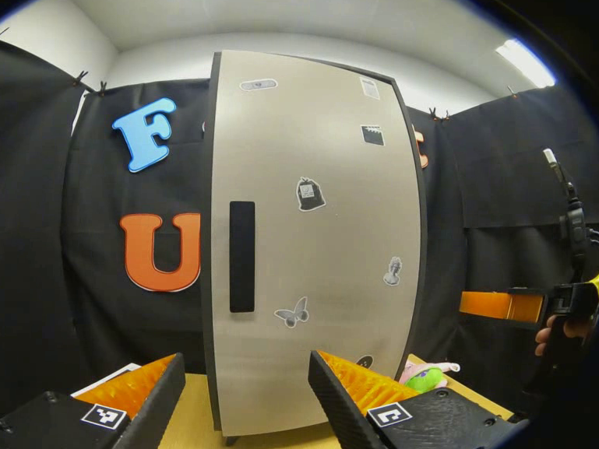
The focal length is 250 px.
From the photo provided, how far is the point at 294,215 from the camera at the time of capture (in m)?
0.336

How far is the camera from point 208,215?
30.1 cm

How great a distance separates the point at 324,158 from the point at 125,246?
71.6 cm

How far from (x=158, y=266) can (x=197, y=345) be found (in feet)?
1.099

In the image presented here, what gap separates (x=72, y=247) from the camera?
0.596 meters

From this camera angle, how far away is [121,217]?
2.272 feet

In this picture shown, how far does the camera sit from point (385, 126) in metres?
0.410

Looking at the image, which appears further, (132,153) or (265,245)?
(132,153)

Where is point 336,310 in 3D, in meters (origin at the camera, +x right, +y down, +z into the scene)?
(0.058, 0.141, 0.346)

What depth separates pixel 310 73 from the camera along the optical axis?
372 millimetres

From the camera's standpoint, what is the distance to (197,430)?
0.363 m

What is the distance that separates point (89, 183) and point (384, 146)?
0.930 meters

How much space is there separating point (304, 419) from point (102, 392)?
1.372 ft

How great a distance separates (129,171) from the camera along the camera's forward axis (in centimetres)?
72.9

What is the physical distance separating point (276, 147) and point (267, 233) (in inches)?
5.42

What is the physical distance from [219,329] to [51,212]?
787 mm

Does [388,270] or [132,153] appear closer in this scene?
[388,270]

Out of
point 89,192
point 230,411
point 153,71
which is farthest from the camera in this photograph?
point 153,71

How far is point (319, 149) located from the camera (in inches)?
14.05

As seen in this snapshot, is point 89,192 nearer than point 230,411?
No

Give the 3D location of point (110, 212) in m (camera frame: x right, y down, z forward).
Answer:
(-0.644, -0.066, 0.679)

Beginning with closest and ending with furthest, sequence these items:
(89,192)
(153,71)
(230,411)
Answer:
(230,411) → (89,192) → (153,71)

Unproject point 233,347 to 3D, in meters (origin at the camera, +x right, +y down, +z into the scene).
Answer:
(-0.085, 0.193, 0.295)
